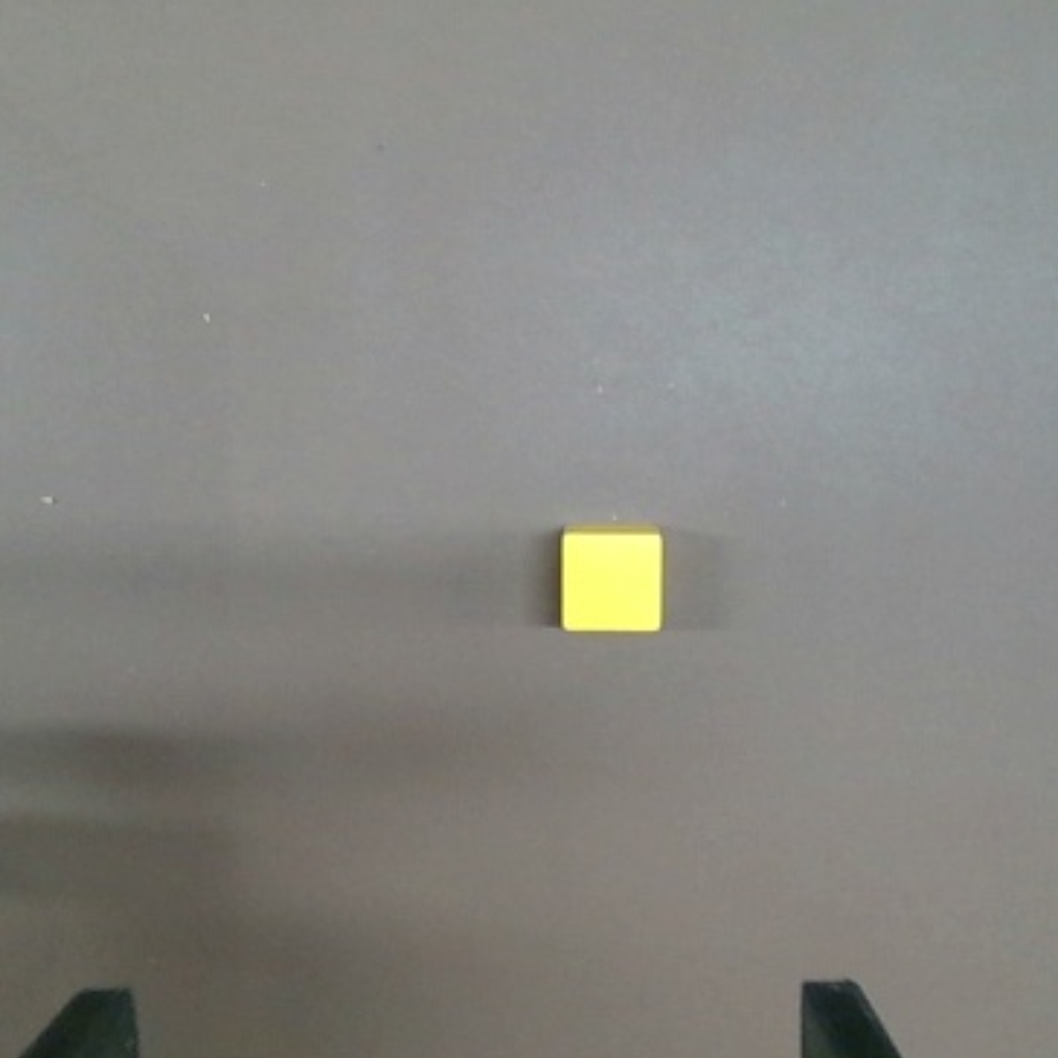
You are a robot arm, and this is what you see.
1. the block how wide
0.050 metres
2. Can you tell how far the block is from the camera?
0.571 metres
